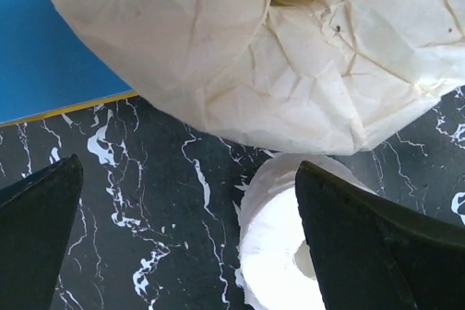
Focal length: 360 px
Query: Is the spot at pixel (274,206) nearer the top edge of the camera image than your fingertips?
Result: No.
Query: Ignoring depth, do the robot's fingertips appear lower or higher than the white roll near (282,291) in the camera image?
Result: The robot's fingertips are higher in the camera image.
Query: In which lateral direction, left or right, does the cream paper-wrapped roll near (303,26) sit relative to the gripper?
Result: Right.
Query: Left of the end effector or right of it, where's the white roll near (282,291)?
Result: Right, no doubt.
